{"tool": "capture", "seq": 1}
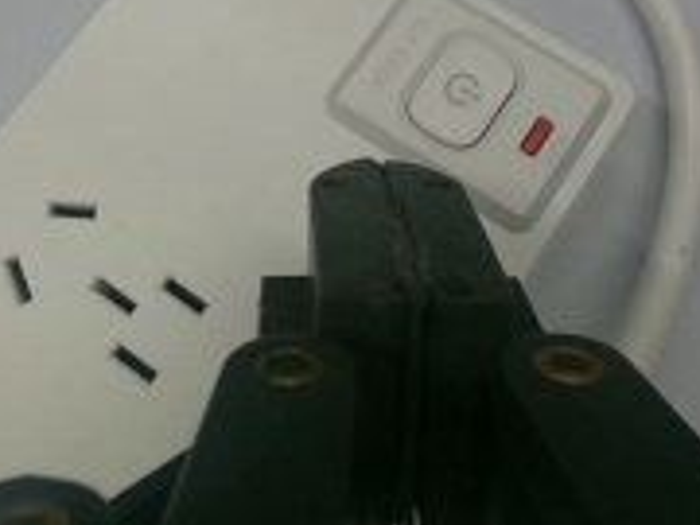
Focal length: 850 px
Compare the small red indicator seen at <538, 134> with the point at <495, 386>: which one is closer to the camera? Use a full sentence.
In this photo, of the small red indicator seen at <538, 134> and the point at <495, 386>, the one closer to the camera is the point at <495, 386>.
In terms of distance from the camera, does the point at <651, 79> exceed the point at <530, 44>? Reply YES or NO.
YES
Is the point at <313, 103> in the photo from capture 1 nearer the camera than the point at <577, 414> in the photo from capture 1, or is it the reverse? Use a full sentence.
The nearer to the camera, of the point at <313, 103> in the photo from capture 1 and the point at <577, 414> in the photo from capture 1, is the point at <577, 414> in the photo from capture 1.
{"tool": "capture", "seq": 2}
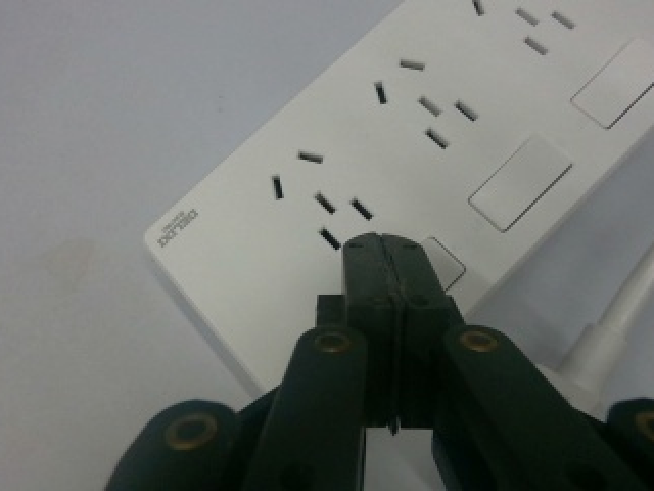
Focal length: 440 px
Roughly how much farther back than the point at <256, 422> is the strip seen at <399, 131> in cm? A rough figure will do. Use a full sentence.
In this image, the strip seen at <399, 131> is behind the point at <256, 422> by roughly 7 cm.
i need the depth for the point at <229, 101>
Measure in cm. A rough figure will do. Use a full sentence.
Measured from the camera, the point at <229, 101> is 18 cm away.
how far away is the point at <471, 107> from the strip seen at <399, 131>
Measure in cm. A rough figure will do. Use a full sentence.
The straight-line distance between the strip seen at <399, 131> and the point at <471, 107> is 2 cm.
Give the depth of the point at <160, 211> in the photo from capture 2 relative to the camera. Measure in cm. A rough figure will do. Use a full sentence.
Measured from the camera, the point at <160, 211> in the photo from capture 2 is 17 cm away.
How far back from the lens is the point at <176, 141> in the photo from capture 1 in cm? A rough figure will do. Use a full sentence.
The distance between the lens and the point at <176, 141> in the photo from capture 1 is 14 cm.
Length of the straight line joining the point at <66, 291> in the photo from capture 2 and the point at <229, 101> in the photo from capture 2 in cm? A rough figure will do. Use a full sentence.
The straight-line distance between the point at <66, 291> in the photo from capture 2 and the point at <229, 101> in the photo from capture 2 is 10 cm.
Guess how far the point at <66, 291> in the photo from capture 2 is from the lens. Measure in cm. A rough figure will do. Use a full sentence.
The camera depth at the point at <66, 291> in the photo from capture 2 is 17 cm.
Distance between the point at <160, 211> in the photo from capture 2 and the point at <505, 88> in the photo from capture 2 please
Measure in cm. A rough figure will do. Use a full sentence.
The distance separating the point at <160, 211> in the photo from capture 2 and the point at <505, 88> in the photo from capture 2 is roughly 13 cm.
